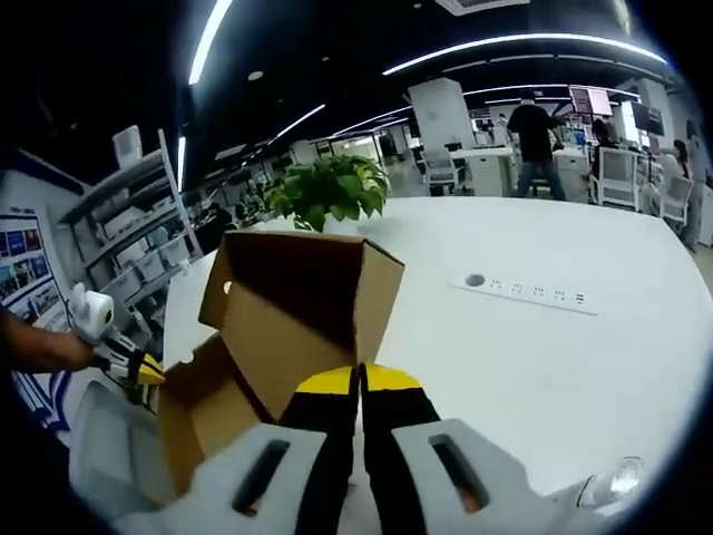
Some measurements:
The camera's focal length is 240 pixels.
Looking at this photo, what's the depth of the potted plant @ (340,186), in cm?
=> 61.8 centimeters.
